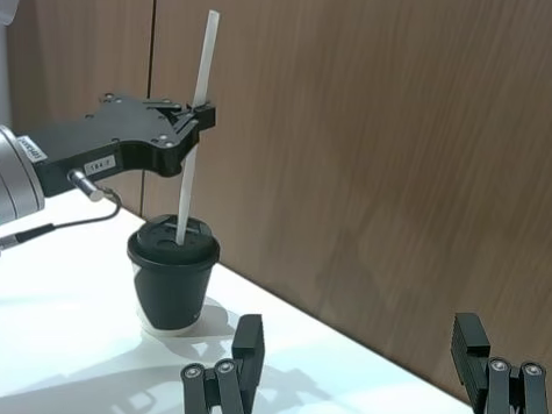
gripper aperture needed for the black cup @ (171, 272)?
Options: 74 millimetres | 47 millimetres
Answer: 74 millimetres
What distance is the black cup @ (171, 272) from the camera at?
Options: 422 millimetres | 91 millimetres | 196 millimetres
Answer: 422 millimetres
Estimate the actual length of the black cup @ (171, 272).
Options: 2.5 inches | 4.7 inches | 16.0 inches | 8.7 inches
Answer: 4.7 inches
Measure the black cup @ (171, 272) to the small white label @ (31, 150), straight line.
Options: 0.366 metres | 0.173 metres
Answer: 0.173 metres
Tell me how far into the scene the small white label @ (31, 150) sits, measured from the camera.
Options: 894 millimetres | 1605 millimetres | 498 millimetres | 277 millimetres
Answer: 277 millimetres
